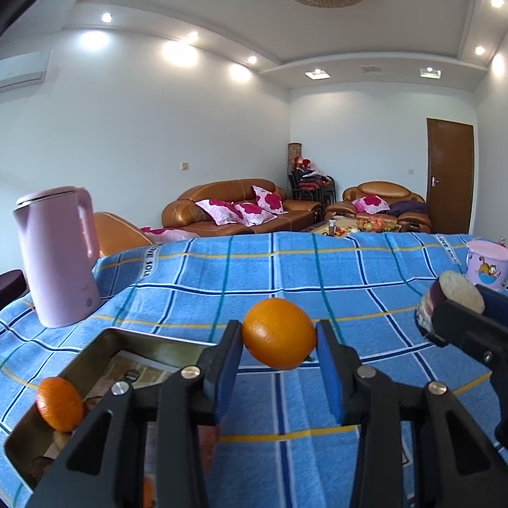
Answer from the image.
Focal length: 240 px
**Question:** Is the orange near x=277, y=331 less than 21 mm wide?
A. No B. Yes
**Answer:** A. No

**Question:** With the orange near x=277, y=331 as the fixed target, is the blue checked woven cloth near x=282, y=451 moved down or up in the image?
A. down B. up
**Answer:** B. up

